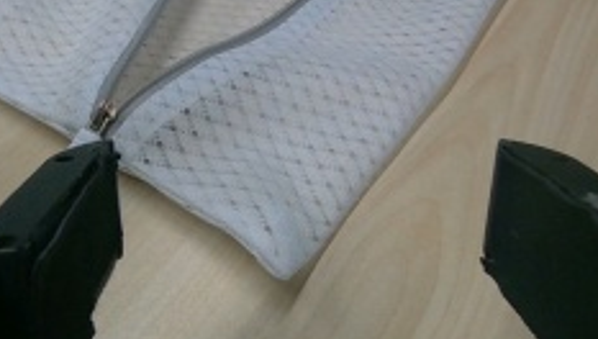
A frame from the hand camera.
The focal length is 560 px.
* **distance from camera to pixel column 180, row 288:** 16.3 centimetres
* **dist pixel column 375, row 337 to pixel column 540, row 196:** 8.9 centimetres
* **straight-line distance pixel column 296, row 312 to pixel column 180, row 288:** 3.4 centimetres
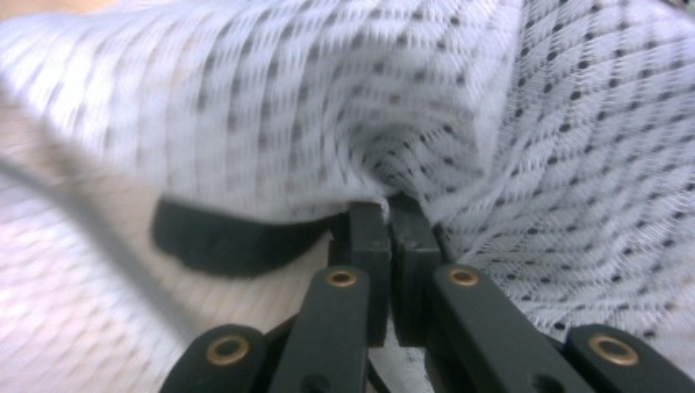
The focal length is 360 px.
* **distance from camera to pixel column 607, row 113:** 8.6 centimetres
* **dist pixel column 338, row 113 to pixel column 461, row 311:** 5.5 centimetres
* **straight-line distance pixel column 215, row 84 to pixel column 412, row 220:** 6.0 centimetres
